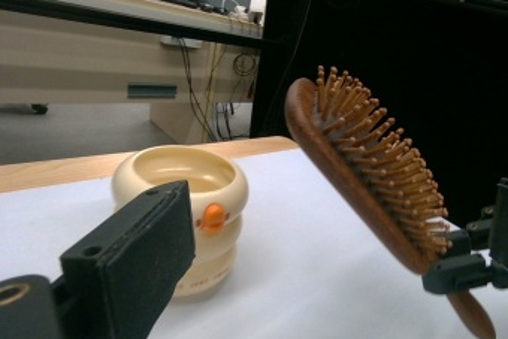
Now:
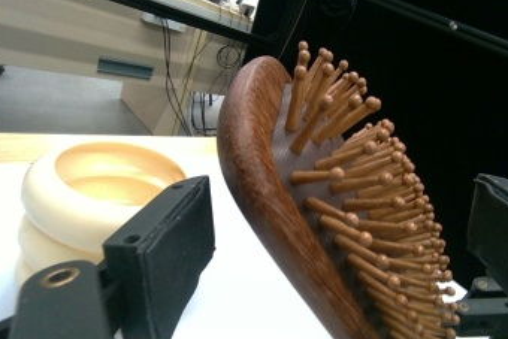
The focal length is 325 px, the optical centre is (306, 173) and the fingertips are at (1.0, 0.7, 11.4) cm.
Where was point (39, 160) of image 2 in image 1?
[120, 166]
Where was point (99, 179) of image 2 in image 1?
[164, 179]
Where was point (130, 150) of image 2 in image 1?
[185, 152]
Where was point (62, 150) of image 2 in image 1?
[135, 156]
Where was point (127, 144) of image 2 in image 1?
[182, 147]
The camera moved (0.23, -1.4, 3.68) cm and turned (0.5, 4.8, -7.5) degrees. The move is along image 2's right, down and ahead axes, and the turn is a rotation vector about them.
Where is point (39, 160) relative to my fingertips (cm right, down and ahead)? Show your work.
Match in image 1: (120, 166)
Lens distortion: small
With the camera's turn undone = (120, 166) rotated by (-0.5, -4.8, 7.5) degrees = (85, 141)
Shift in x = 85 - 39 = 46 px
Pixels from centre = 85 - 306 = -221 px
Depth = (focal length · move right - pixels from centre · move ahead) / shift = (325 · 0.23 - (-221) · 3.68) / 46 = (74.75 - (-813.28)) / 46 = 888.03 / 46 = 19.3 cm
Right of the camera ≈ -16.1 cm
Down from the camera ≈ -0.8 cm
Offset = (right, down, depth) - fingertips = (-16.1, -0.8, 19.3) - (1.0, 0.7, 11.4) = (-17.1, -1.5, 7.9) cm
Between the fingers? no
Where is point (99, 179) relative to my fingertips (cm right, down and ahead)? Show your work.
Match in image 1: (164, 179)
Lens distortion: small
With the camera's turn undone = (164, 179) rotated by (-0.5, -4.8, 7.5) degrees = (131, 161)
Shift in x = 131 - 99 = 32 px
Pixels from centre = 131 - 306 = -175 px
Depth = (focal length · move right - pixels from centre · move ahead) / shift = (325 · 0.23 - (-175) · 3.68) / 32 = (74.75 - (-644)) / 32 = 718.75 / 32 = 22.5 cm
Right of the camera ≈ -14.5 cm
Down from the camera ≈ 0.5 cm
Offset = (right, down, depth) - fingertips = (-14.5, 0.5, 22.5) - (1.0, 0.7, 11.4) = (-15.5, -0.2, 11.1) cm
Between the fingers? no
